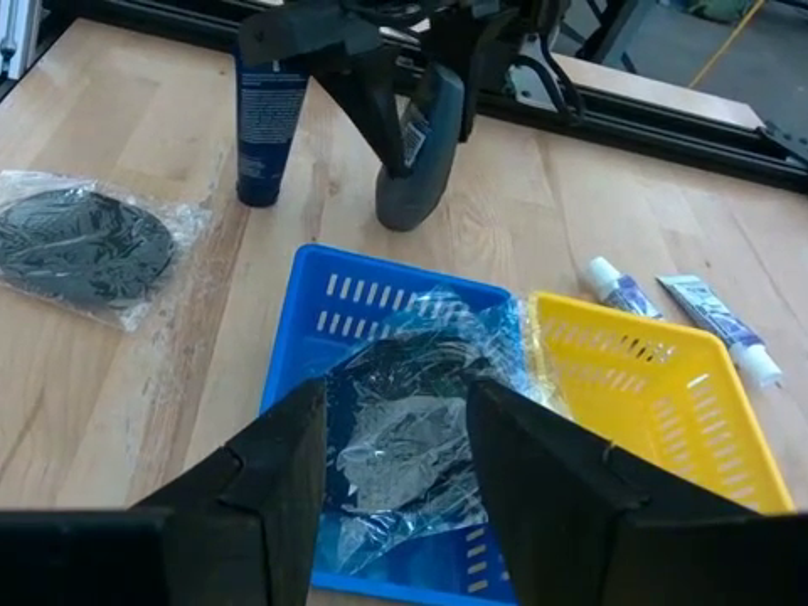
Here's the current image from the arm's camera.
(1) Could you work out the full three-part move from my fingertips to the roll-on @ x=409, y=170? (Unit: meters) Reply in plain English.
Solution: To bring the fingertips to the roll-on @ x=409, y=170, the gripper must move 0.029 m to the right, 0.016 m up and 0.239 m forward.
